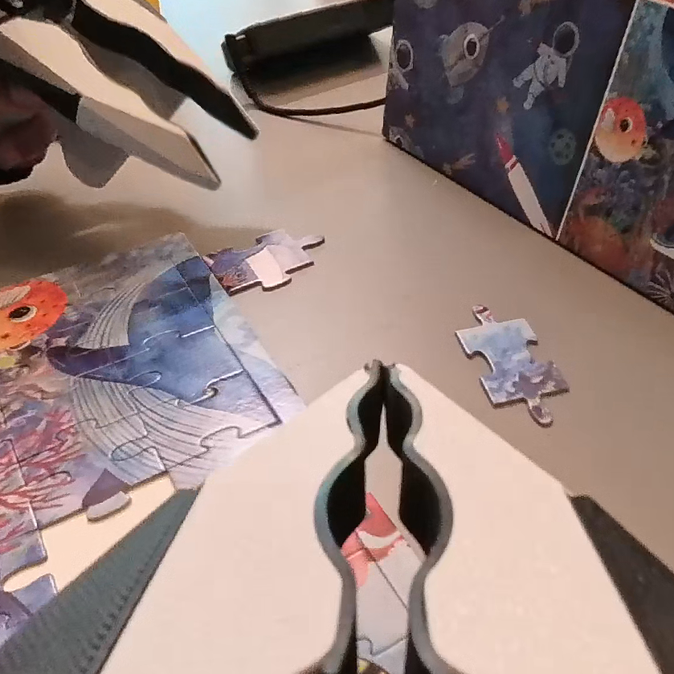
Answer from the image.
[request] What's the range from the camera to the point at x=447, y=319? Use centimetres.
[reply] 30.2 centimetres
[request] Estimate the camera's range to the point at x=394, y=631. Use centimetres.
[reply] 19.0 centimetres
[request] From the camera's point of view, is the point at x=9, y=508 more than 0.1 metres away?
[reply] yes
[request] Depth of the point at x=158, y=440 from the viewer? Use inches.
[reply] 10.1 inches
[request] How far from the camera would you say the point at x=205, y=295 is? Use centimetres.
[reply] 32.4 centimetres
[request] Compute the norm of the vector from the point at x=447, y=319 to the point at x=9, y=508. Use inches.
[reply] 7.7 inches
